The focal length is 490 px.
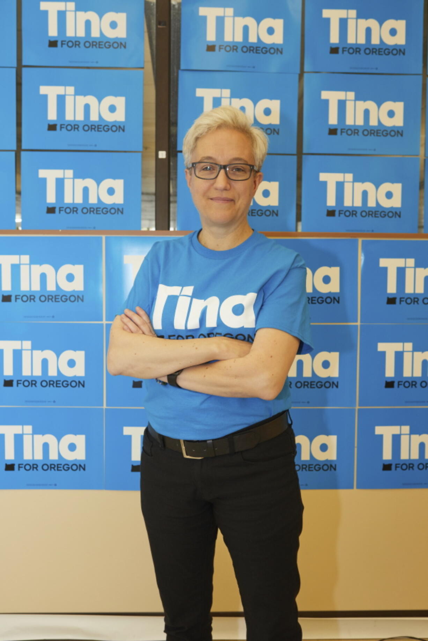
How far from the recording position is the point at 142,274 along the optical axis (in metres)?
1.43

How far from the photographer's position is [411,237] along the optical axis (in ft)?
6.79

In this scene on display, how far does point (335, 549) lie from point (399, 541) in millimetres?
290

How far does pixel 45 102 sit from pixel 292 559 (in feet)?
6.23

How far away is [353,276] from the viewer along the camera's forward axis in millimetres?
2084

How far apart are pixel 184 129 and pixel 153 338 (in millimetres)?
1101

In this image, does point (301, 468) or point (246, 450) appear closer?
point (246, 450)

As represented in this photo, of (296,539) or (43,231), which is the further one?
(43,231)

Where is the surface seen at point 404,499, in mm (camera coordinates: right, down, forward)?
(845, 793, 2164)

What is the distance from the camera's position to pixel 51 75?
6.50 ft

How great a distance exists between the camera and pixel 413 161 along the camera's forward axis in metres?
2.05

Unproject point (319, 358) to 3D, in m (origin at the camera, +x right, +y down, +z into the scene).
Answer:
(0.46, 0.17, 2.10)

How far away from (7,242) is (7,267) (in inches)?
4.1

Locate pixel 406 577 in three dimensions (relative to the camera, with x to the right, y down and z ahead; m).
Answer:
(0.86, 1.14, 2.18)

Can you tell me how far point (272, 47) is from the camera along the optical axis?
2.00m

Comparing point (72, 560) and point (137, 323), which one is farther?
point (72, 560)

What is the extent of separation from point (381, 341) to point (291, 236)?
0.60 meters

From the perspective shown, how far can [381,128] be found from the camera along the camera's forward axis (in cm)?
204

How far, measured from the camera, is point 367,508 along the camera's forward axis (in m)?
2.16

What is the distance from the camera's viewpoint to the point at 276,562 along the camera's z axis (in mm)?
1298

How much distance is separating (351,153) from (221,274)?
1078mm
